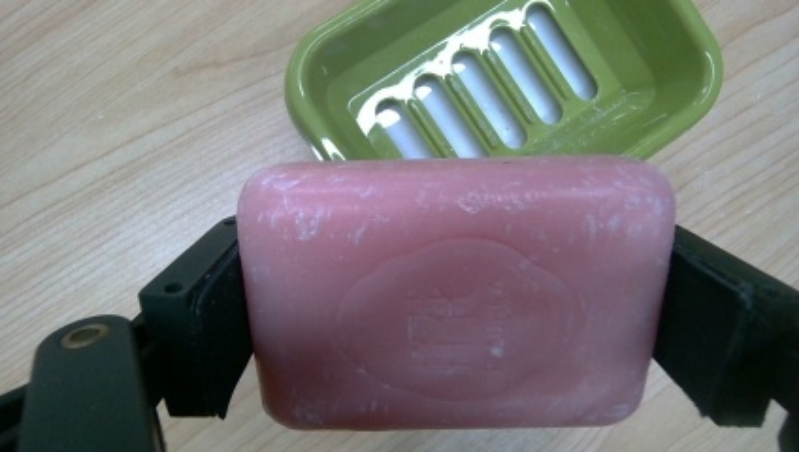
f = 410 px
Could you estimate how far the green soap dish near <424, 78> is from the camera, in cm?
14.9 cm

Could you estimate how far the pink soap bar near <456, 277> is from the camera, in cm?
7.1 cm

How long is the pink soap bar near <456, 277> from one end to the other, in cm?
7.6 cm

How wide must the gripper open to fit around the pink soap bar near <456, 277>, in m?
0.051 m

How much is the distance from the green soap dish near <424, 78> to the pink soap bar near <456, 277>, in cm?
10.0 cm

